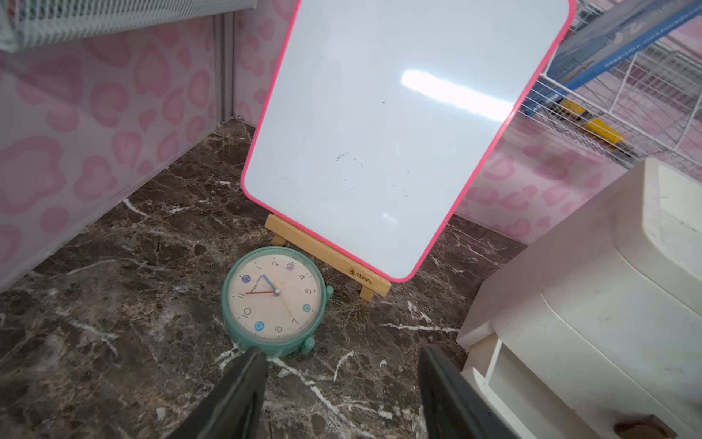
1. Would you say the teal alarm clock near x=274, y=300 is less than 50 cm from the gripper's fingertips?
yes
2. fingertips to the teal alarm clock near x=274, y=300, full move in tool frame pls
left 8.3 cm, then down 12.8 cm, then forward 16.0 cm
